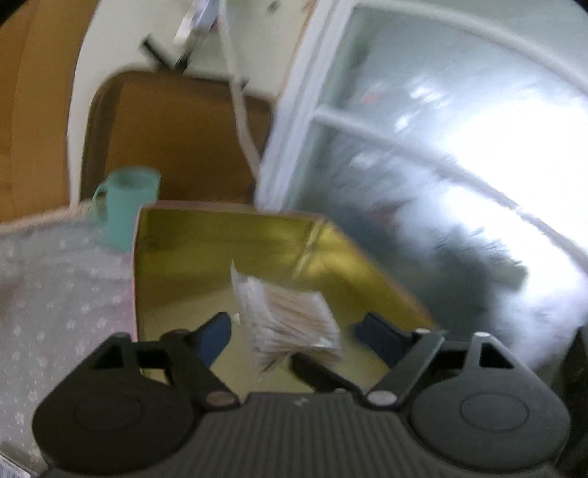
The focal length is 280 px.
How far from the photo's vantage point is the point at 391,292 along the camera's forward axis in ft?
1.078

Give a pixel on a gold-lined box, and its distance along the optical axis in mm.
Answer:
(220, 257), 388 mm

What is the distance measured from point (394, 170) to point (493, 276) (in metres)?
0.252

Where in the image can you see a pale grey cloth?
(55, 294)

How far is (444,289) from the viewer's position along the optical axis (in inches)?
16.83

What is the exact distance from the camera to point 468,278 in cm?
39.9

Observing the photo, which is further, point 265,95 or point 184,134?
point 265,95

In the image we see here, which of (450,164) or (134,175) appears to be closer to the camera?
(134,175)

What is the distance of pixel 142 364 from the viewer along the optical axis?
78 millimetres

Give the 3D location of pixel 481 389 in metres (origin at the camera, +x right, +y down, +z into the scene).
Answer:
(0.049, 0.038, 0.055)

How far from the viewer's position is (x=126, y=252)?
323mm

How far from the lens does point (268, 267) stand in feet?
1.382

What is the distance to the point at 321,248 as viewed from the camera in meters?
0.454

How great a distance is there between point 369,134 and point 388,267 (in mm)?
243

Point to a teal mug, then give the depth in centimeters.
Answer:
(126,205), 30.3 centimeters

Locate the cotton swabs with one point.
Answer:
(290, 320)

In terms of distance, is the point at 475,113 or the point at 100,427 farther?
the point at 475,113

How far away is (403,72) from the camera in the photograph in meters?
0.384

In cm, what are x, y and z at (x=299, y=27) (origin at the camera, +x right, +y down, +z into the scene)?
(-0.4, -45.2, 41.8)

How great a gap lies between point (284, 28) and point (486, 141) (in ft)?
1.378

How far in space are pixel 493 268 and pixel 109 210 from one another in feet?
1.940
